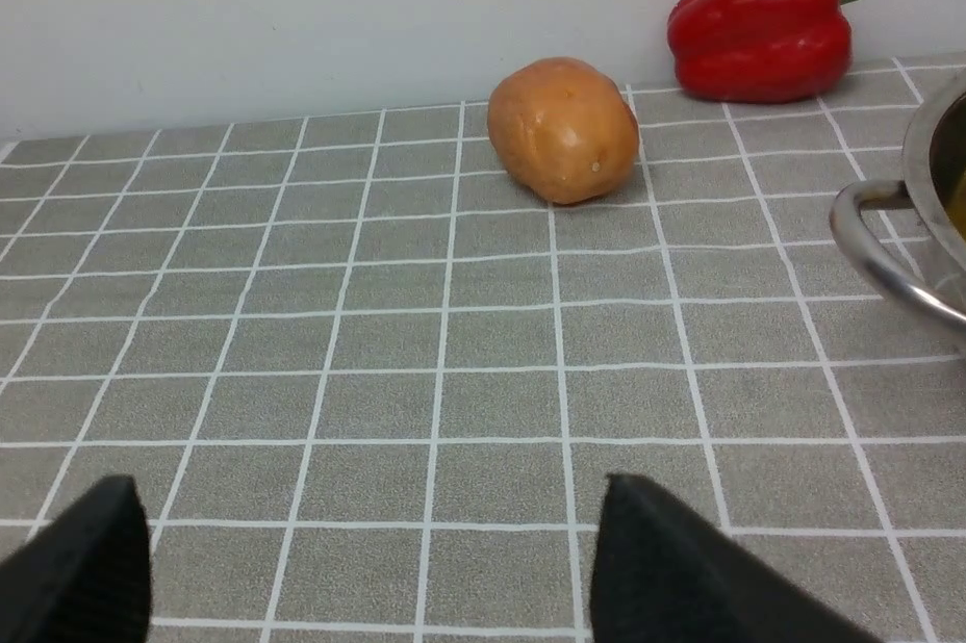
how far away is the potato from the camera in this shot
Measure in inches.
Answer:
It's about 16.8 inches away.
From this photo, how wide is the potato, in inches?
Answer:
2.4 inches
